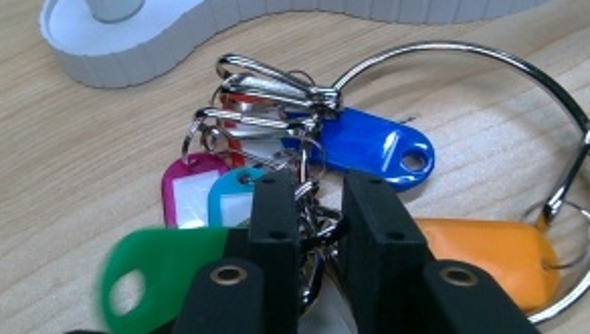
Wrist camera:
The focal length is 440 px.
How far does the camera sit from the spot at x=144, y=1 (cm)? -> Approximately 16.2 centimeters
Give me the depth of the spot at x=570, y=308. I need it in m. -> Approximately 0.111 meters
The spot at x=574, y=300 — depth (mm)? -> Approximately 109 millimeters
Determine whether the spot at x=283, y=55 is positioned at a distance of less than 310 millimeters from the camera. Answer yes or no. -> Yes
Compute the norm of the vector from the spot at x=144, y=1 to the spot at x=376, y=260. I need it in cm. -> Approximately 13.7 centimeters
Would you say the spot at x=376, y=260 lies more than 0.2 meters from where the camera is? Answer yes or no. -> No
